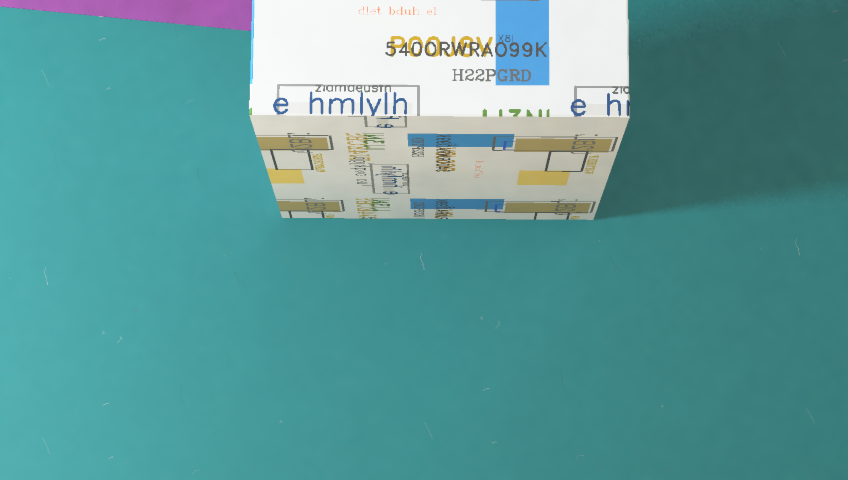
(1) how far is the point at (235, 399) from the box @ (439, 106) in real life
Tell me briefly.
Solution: roughly 10.5 inches
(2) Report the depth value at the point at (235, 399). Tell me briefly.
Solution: Roughly 45.1 inches.
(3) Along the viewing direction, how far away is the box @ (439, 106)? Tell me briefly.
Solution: Roughly 37.5 inches.
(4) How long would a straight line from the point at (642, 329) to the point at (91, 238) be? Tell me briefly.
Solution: Looks like 12.2 inches.
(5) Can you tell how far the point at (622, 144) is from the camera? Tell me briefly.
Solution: Estimated at 46.2 inches.
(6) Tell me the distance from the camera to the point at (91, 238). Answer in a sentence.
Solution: The point at (91, 238) sits about 45.8 inches away.
